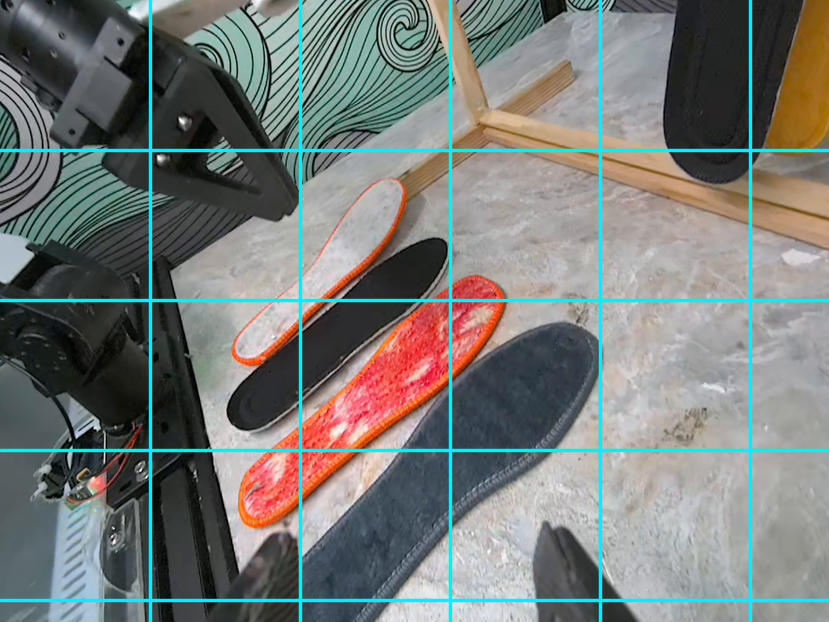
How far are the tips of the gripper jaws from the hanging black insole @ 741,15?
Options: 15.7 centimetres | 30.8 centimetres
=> 30.8 centimetres
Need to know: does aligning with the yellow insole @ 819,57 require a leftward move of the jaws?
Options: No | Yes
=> No
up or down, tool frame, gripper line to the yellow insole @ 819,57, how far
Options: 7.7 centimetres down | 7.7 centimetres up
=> 7.7 centimetres up
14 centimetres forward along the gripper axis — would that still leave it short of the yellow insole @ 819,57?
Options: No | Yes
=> Yes
